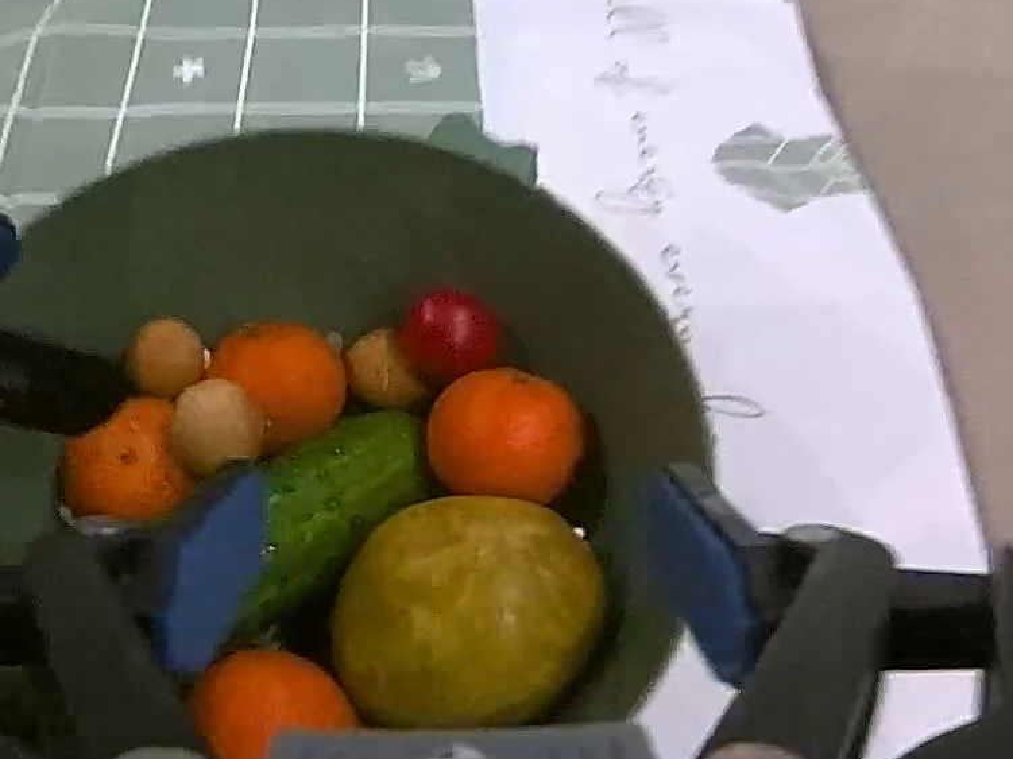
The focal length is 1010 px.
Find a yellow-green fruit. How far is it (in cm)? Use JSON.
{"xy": [471, 603], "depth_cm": 21.6}
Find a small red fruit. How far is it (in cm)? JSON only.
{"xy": [448, 335], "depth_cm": 28.4}
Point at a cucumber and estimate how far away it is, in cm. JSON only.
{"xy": [351, 475], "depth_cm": 25.7}
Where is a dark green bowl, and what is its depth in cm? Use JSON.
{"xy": [328, 231], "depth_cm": 29.2}
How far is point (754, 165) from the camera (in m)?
0.391
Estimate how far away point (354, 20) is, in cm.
43.6
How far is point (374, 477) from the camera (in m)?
0.260
